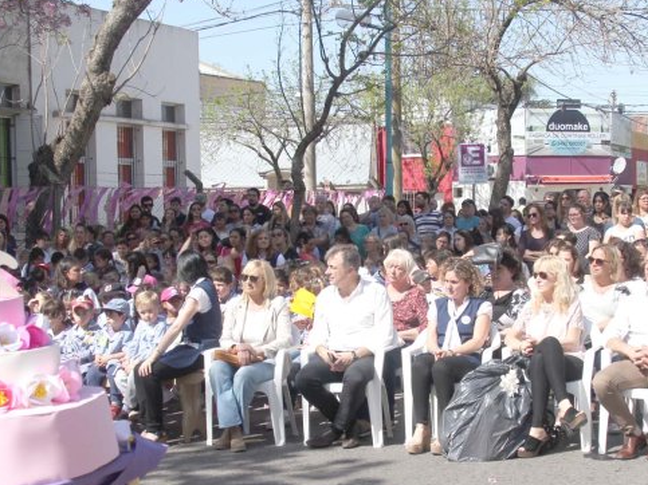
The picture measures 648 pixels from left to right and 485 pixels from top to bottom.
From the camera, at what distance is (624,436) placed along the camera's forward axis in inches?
321

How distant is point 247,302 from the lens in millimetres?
9504

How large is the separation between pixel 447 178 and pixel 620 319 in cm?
4366

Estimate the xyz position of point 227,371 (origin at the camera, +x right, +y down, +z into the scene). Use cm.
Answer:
(-75, 100, 910)

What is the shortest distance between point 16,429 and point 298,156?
14.3 meters

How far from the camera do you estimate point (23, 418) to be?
144 inches

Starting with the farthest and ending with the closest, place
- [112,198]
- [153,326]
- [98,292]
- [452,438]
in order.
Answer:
[112,198] > [98,292] > [153,326] > [452,438]

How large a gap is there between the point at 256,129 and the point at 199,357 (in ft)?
104

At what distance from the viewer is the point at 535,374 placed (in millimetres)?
8201

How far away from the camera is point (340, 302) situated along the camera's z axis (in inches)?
363

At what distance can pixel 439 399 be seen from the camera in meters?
8.58

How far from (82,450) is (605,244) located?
6.24 m

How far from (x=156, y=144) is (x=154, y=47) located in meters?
2.11

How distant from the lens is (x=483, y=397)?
821cm

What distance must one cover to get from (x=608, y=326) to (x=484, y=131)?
47122 millimetres

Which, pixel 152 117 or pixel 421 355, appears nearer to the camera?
pixel 421 355

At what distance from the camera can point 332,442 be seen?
8881 millimetres

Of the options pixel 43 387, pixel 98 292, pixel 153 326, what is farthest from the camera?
pixel 98 292

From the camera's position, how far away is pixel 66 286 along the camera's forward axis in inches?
464

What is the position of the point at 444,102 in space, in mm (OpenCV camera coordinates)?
(4673, -5415, 45447)

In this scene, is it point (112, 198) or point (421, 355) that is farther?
point (112, 198)

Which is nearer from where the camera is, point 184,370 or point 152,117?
point 184,370

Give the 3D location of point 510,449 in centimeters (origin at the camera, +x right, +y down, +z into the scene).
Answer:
(130, 144, 806)
